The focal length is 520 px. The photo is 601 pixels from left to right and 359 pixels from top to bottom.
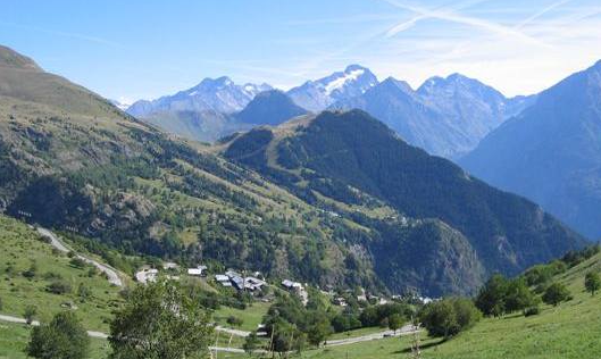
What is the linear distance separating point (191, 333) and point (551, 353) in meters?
25.4

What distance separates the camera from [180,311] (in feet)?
99.2

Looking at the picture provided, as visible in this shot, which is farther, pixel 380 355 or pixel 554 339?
pixel 380 355

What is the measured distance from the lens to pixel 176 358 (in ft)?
92.7

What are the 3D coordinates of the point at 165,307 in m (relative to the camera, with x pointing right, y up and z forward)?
(-7.87, -7.45, 30.10)

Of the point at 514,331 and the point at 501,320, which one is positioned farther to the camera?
the point at 501,320

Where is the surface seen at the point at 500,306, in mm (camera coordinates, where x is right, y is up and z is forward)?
(30803, -19520, 78979)

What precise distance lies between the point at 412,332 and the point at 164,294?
27027 mm

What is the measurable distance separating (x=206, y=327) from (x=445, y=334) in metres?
45.7

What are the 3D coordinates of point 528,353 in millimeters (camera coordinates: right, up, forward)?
(17354, -13255, 38834)

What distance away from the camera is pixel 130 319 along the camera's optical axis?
31069 mm

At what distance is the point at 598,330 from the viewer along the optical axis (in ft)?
130

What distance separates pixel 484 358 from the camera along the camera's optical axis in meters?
40.8

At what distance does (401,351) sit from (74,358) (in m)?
42.2

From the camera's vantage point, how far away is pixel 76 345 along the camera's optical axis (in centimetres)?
6789

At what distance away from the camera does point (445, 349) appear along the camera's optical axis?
53427 mm

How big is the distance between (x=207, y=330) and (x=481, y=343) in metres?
31.9

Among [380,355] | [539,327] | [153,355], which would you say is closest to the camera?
[153,355]

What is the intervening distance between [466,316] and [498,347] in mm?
26577

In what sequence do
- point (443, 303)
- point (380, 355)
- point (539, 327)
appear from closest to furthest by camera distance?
point (539, 327) < point (380, 355) < point (443, 303)

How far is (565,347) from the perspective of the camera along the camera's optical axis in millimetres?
37338

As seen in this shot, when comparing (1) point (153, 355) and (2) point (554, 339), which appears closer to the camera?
(1) point (153, 355)

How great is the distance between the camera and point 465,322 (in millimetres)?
69767
